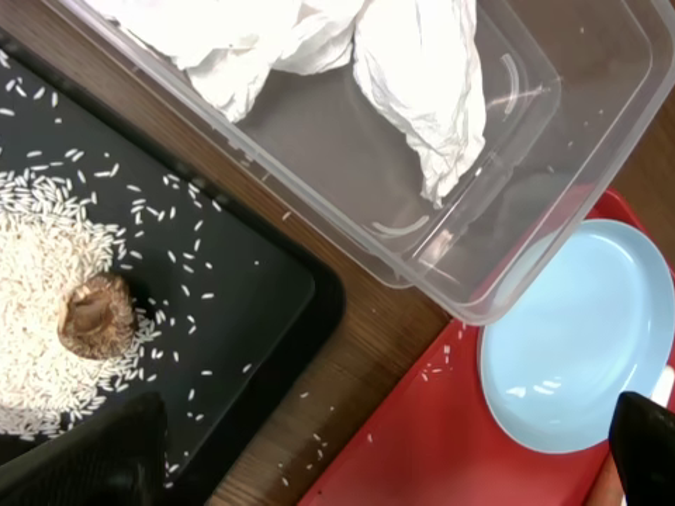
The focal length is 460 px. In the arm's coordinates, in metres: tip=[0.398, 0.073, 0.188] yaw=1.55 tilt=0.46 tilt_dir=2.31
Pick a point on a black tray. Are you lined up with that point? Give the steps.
Black tray: at (252, 281)
Going straight down, the gripper lands at: (282, 264)
Error right in the image: about -0.018 m
Error up in the image: about -0.009 m
Image right, in the arm's axes = (cos(yaw), sin(yaw)) = (cos(1.55), sin(1.55)) = (0.021, 1.000)
Image up, in the arm's axes = (-sin(yaw), cos(yaw)) = (-1.000, 0.021)
Move = error right * image right + error up * image up = -0.018 * (0.021, 1.000) + (-0.009) * (-1.000, 0.021) = (0.009, -0.018) m
Target = tip + move = (0.398, 0.073) + (0.009, -0.018) = (0.407, 0.055) m
Length of the move = sqrt(0.009^2 + (-0.018)^2) = 0.02012 m
Lined up (within 0.02 m)? 0.02012 >= 0.02, so no
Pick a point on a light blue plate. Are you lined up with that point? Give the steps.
Light blue plate: at (581, 338)
Going straight down, the gripper lands at: (282, 264)
Error right in the image: about 0.233 m
Error up in the image: about -0.071 m
Image right, in the arm's axes = (cos(yaw), sin(yaw)) = (cos(1.55), sin(1.55)) = (0.021, 1.000)
Image up, in the arm's axes = (-sin(yaw), cos(yaw)) = (-1.000, 0.021)
Move = error right * image right + error up * image up = 0.233 * (0.021, 1.000) + (-0.071) * (-1.000, 0.021) = (0.076, 0.232) m
Target = tip + move = (0.398, 0.073) + (0.076, 0.232) = (0.474, 0.305) m
Length of the move = sqrt(0.076^2 + 0.232^2) = 0.244 m
Lined up (within 0.02 m)? 0.244 >= 0.02, so no
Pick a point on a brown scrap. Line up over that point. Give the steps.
Brown scrap: at (93, 312)
Going straight down, the gripper lands at: (282, 264)
Error right in the image: about -0.096 m
Error up in the image: about -0.015 m
Image right, in the arm's axes = (cos(yaw), sin(yaw)) = (cos(1.55), sin(1.55)) = (0.021, 1.000)
Image up, in the arm's axes = (-sin(yaw), cos(yaw)) = (-1.000, 0.021)
Move = error right * image right + error up * image up = -0.096 * (0.021, 1.000) + (-0.015) * (-1.000, 0.021) = (0.013, -0.096) m
Target = tip + move = (0.398, 0.073) + (0.013, -0.096) = (0.411, -0.023) m
Length of the move = sqrt(0.013^2 + (-0.096)^2) = 0.097 m
Lined up before the move (within 0.02 m)? 0.097 >= 0.02, so no
